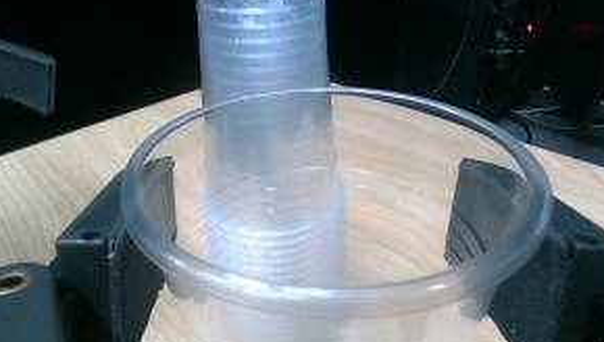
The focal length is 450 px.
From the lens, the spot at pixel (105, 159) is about 0.438 m away.
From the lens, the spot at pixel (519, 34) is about 1.722 m away.
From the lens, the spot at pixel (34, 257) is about 0.313 m away.
